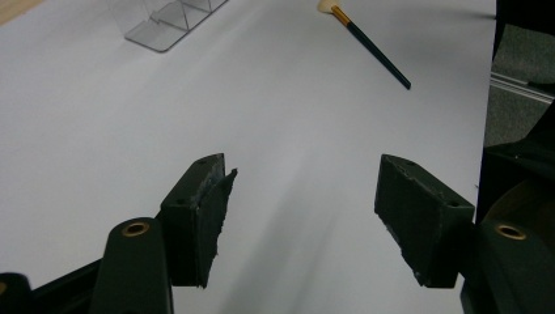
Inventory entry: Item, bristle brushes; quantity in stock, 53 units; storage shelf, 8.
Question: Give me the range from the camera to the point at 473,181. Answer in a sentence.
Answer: The camera's distance to the point at 473,181 comes out to 22.0 cm.

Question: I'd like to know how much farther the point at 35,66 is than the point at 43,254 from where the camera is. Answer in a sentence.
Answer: The point at 35,66 sits deeper in the scene than the point at 43,254, by 9.6 cm.

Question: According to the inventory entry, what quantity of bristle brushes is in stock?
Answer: The inventory entry lists 53 units of bristle brushes in stock.

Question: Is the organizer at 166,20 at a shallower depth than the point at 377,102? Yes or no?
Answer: No.

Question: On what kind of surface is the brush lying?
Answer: The brush is lying on a smooth white surface.

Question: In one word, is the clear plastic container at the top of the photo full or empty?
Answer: Empty

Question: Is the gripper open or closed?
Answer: The gripper is open.

